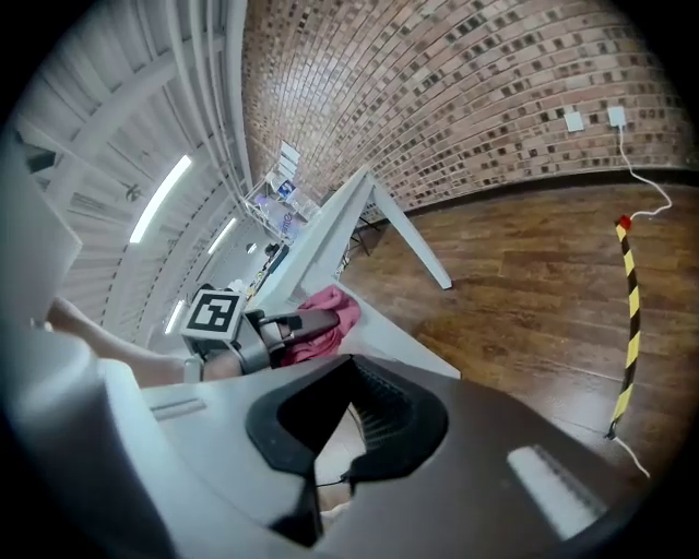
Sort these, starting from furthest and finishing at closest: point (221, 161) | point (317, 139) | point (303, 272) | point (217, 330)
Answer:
point (221, 161) → point (317, 139) → point (303, 272) → point (217, 330)

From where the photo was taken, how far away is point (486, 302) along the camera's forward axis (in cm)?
64.6

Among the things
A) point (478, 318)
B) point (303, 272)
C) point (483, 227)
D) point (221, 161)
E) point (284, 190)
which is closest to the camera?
point (303, 272)

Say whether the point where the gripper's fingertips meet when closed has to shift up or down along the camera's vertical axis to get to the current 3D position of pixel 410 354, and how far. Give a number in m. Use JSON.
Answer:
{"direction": "down", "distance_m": 0.140}

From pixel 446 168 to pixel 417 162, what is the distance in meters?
0.223

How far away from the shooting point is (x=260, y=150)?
195.0 cm

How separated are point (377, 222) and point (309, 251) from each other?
202.6 cm

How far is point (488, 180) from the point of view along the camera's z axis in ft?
2.770

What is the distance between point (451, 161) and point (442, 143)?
5.46 inches

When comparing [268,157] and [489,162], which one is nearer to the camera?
[489,162]

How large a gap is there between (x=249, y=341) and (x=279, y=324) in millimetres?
43

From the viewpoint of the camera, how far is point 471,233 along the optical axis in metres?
0.943

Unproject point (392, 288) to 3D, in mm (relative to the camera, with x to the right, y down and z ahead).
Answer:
(288, 96, 1231)

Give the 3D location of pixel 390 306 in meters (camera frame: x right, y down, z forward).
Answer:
(0.252, 0.212, 1.137)

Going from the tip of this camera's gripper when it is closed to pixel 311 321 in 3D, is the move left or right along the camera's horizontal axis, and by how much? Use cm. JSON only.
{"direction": "left", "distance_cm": 4.8}

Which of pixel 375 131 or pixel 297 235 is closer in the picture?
pixel 297 235

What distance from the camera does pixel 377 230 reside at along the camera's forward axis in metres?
2.119

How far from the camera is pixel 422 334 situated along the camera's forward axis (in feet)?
2.678

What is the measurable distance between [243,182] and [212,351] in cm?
486.8

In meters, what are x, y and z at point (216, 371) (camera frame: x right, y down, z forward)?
(-0.140, 0.097, 0.124)

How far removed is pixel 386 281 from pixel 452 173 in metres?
0.985

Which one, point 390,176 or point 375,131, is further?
point 390,176

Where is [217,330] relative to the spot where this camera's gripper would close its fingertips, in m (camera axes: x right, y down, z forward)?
(-0.132, 0.002, 0.028)

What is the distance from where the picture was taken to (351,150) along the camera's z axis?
129.7 cm

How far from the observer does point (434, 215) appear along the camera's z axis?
4.489 ft

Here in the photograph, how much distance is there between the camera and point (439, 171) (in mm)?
1037

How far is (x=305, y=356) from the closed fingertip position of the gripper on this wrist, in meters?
0.111
